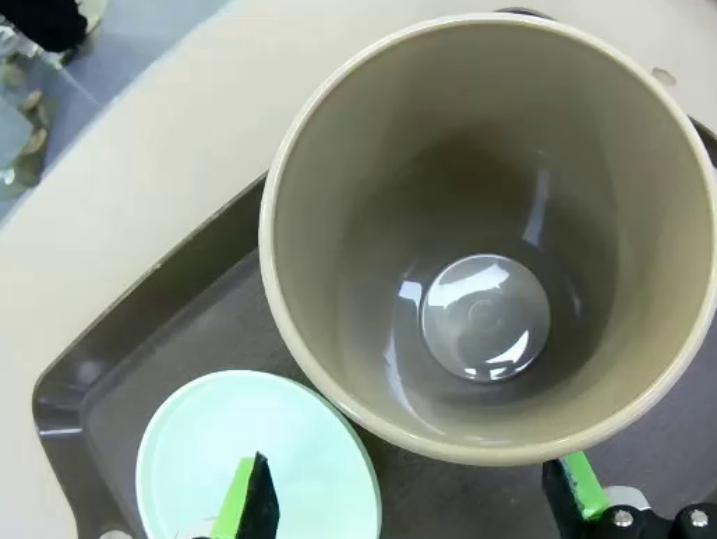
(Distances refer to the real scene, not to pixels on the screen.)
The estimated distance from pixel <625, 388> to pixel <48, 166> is 78.4 inches.
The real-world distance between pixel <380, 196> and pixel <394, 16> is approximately 8.2 inches.
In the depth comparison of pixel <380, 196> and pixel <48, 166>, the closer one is pixel <380, 196>.
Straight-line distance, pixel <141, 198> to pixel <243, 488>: 9.3 inches.
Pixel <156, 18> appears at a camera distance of 67.6 inches.
